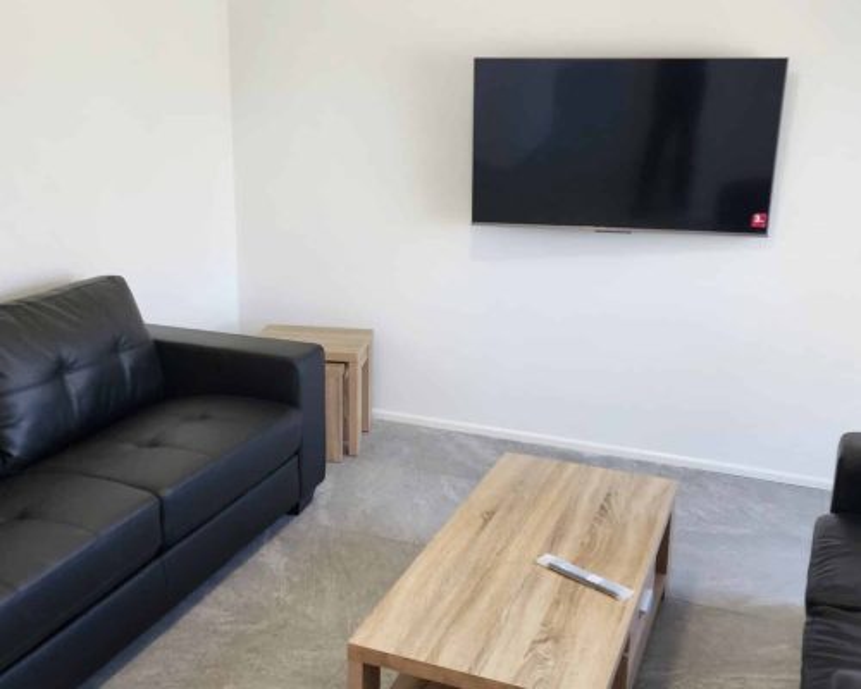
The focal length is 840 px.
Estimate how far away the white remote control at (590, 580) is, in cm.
205.1
